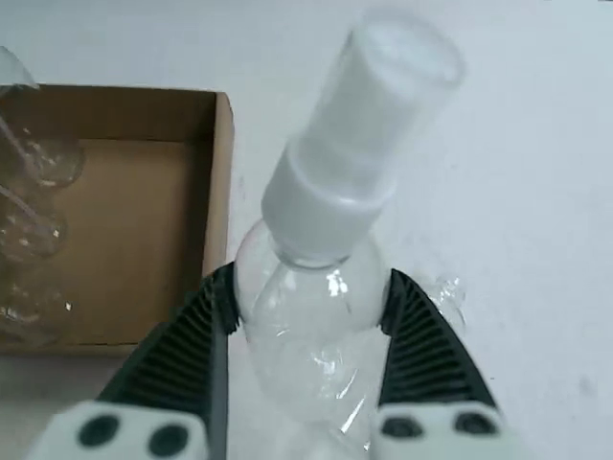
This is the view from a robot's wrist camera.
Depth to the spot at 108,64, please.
It's about 354 millimetres away.

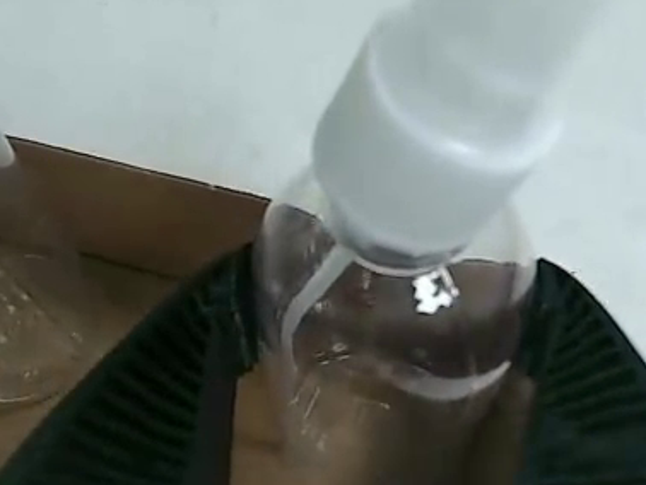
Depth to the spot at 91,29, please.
It's about 253 millimetres away.

